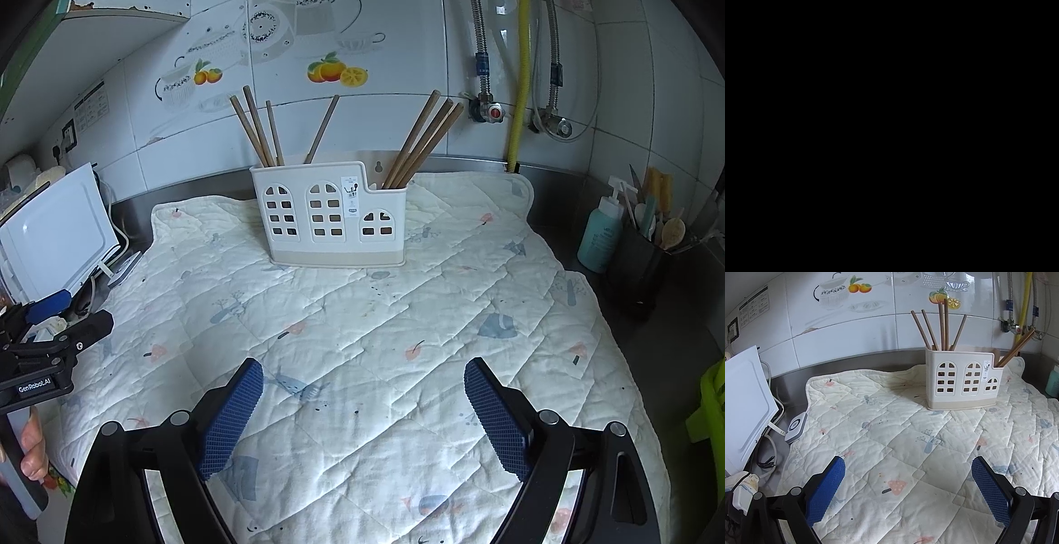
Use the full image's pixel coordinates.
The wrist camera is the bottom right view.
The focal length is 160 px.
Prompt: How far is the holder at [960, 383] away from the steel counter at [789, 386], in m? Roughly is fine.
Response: ~0.53 metres

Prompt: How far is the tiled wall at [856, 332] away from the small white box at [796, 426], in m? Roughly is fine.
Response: ~0.31 metres

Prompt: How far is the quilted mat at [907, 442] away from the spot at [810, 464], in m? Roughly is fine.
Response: ~0.20 metres

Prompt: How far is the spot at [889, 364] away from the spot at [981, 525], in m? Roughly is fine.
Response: ~0.44 metres

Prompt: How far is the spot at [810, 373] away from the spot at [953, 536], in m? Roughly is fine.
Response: ~0.54 metres

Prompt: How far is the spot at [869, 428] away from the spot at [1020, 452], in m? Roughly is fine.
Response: ~0.32 metres

